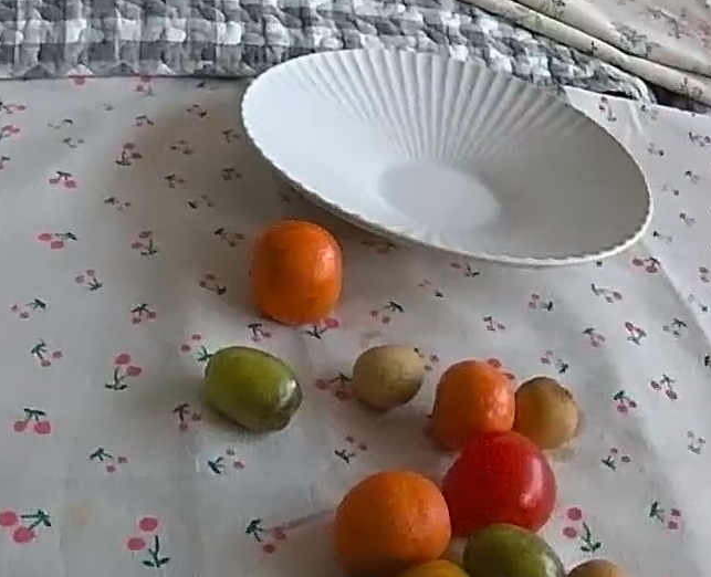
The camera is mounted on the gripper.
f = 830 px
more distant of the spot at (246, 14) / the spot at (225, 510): The spot at (246, 14)
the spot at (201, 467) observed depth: 27.4 centimeters
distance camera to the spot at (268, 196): 41.3 centimeters
